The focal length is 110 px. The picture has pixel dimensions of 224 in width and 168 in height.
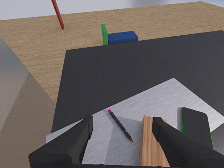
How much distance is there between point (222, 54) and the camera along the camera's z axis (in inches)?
22.86

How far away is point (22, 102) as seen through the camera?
0.631 metres

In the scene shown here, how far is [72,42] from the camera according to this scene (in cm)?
236.5

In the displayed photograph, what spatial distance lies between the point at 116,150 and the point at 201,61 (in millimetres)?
594

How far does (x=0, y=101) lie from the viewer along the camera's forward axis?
50.2cm

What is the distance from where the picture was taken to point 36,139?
701 millimetres

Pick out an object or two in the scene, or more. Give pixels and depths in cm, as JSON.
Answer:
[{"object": "pen", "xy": [120, 125], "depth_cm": 33.0}, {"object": "block", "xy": [150, 146], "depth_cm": 26.0}, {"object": "phone", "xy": [196, 126], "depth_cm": 32.3}]

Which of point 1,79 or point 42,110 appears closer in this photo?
point 1,79

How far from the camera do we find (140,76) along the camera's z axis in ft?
1.606

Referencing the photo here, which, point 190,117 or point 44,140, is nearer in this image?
point 190,117

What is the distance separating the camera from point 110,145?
0.304m

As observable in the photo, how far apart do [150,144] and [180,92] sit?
25.8cm

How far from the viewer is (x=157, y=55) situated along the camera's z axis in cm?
59.7

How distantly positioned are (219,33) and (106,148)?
40.62 inches

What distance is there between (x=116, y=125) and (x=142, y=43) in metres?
0.561

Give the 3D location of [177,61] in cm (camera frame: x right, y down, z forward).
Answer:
(34.1, -11.7, 55.3)

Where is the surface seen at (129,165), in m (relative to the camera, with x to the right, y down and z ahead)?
(0.045, 0.206, 0.273)

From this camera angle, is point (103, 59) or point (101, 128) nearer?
point (101, 128)
